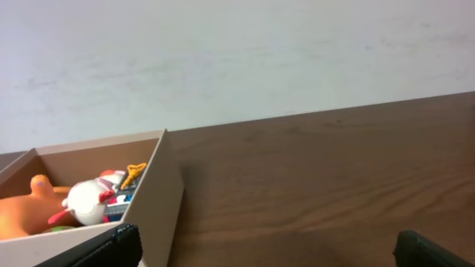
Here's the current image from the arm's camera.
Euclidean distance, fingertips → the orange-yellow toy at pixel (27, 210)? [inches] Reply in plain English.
12.2 inches away.
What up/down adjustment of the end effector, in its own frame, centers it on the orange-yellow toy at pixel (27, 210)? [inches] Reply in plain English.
You'd move 4.0 inches down.
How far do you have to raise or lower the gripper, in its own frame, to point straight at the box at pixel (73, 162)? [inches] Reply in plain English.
You'd move 4.1 inches down.
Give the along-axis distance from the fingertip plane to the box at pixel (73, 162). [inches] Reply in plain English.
Estimated 10.4 inches.
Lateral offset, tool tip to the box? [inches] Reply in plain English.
10.7 inches to the left, approximately.
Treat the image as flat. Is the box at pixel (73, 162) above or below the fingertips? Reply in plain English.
In the image, the box at pixel (73, 162) is above the fingertips.
